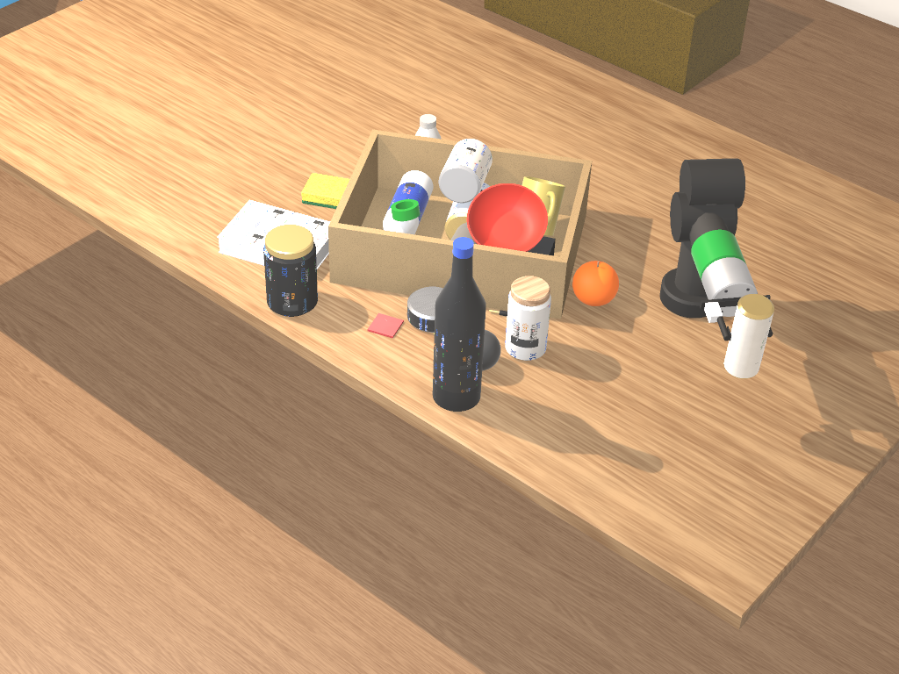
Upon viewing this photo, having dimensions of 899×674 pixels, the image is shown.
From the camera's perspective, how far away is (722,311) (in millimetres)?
2287

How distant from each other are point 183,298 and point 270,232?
1.187 meters

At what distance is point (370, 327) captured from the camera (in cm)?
247.4

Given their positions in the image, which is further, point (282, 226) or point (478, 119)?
point (478, 119)

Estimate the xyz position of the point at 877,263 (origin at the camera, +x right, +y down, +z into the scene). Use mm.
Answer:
(756, -129, 2651)

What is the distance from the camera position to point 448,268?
8.175 feet

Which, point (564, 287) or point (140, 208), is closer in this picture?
point (564, 287)

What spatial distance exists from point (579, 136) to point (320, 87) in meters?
0.539

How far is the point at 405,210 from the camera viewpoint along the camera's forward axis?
2556 mm

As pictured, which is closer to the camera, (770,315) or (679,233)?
(770,315)

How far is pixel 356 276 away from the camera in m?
2.544

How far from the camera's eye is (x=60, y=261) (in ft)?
12.037

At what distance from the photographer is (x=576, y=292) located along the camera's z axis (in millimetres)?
2515

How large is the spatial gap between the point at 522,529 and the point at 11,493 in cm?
105.4

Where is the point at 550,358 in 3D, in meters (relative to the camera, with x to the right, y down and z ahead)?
(0.163, 0.035, 2.436)

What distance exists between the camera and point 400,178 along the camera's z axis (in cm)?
275.0

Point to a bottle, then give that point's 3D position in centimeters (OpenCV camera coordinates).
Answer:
(459, 335), at (1.5, -0.2, 223.3)

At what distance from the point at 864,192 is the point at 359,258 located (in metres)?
0.984
